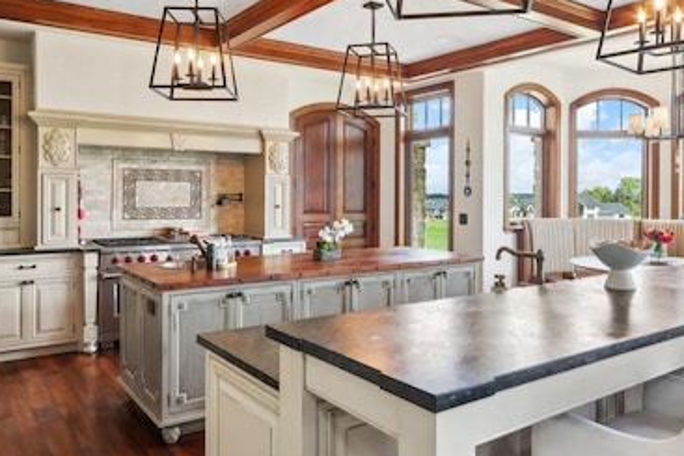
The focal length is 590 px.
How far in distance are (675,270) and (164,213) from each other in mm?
4847

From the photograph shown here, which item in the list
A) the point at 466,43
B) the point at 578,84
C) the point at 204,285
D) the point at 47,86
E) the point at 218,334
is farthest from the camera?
the point at 578,84

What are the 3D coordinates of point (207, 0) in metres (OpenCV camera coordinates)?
(-1.07, -1.82, 4.63)

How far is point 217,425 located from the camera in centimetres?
213

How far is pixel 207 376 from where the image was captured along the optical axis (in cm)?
220

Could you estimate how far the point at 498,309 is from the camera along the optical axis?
2016 mm

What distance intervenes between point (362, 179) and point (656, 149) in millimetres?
3724

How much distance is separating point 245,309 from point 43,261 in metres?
2.37

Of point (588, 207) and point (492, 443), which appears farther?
point (588, 207)

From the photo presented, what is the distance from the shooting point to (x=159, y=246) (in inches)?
215

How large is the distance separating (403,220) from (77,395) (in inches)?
174

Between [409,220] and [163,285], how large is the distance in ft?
15.4

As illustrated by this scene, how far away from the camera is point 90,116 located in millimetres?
5286

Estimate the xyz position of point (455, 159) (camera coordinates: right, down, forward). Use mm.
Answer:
(1375, -838, 6942)

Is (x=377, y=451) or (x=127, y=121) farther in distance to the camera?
(x=127, y=121)

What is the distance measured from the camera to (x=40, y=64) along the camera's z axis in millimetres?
5042

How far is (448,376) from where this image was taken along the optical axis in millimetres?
1289

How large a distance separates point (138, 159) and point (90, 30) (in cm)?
141

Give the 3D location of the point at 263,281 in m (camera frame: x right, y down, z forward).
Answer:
(-0.47, 0.32, 3.66)

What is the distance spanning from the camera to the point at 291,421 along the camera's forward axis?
5.35ft

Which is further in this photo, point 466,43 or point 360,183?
point 360,183

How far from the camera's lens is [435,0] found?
452 cm

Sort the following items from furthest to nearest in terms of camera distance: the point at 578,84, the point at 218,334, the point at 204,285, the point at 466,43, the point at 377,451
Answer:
the point at 578,84, the point at 466,43, the point at 204,285, the point at 218,334, the point at 377,451
